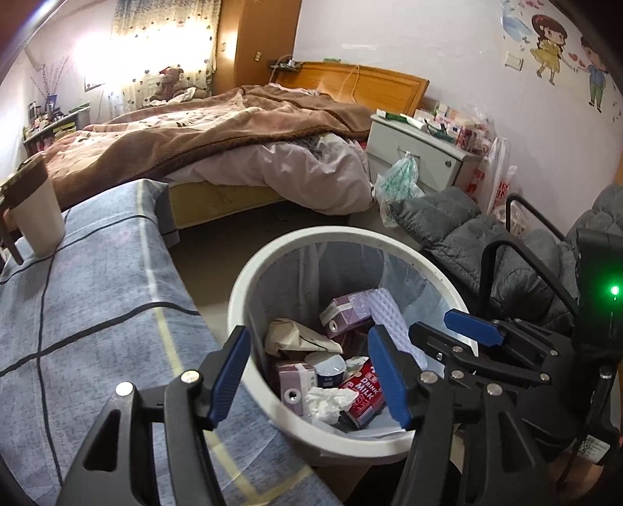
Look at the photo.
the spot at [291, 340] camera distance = 23.5 cm.
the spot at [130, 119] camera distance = 107.2 cm.
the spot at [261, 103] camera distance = 125.8 cm.
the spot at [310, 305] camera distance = 31.8 cm.
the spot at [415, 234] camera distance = 45.9 cm.
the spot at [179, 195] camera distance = 58.8 cm.
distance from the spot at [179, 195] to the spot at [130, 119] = 129.1 cm.
